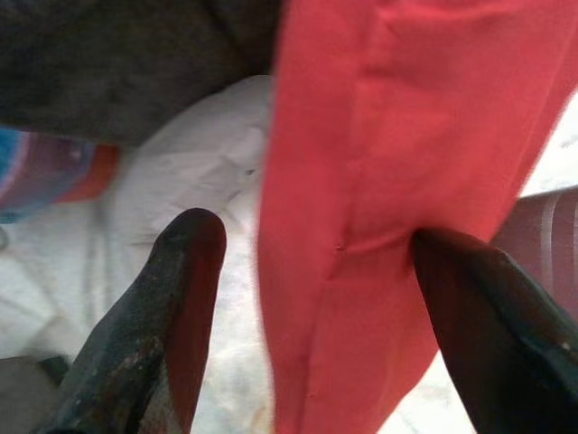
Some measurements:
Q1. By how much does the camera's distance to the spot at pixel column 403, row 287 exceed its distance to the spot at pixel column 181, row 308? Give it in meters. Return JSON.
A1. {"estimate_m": 0.039}

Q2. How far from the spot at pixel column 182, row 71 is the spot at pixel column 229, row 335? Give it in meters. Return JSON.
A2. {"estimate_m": 0.492}

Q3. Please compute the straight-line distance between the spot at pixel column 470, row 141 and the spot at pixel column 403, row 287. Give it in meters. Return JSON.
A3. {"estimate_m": 0.042}

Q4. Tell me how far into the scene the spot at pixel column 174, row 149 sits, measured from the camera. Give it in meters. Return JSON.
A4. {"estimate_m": 0.493}

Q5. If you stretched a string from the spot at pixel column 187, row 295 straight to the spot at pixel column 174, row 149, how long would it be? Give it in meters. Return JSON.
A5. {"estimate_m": 0.464}

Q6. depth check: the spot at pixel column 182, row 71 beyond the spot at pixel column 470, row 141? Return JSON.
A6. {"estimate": true}

